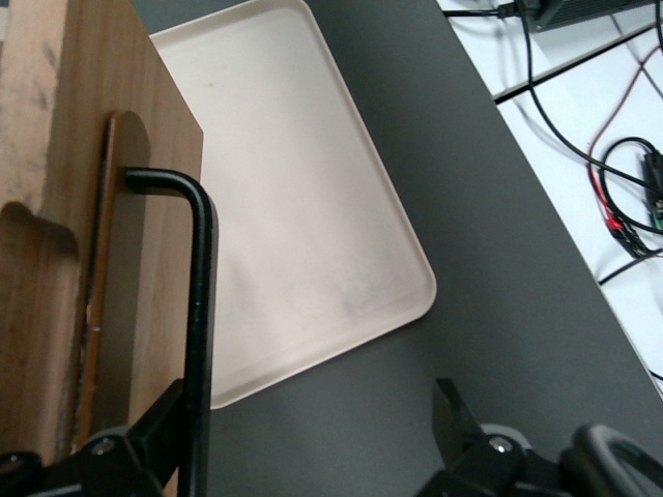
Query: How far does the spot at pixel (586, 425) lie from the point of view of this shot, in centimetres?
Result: 38.0 cm
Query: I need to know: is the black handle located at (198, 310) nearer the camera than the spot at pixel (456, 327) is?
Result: yes
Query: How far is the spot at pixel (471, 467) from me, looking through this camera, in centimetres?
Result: 8.8 cm
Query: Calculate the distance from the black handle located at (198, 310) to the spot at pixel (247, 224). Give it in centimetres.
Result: 27.1 cm
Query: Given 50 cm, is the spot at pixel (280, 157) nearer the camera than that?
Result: yes
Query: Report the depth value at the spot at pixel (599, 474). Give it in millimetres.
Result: 85 mm
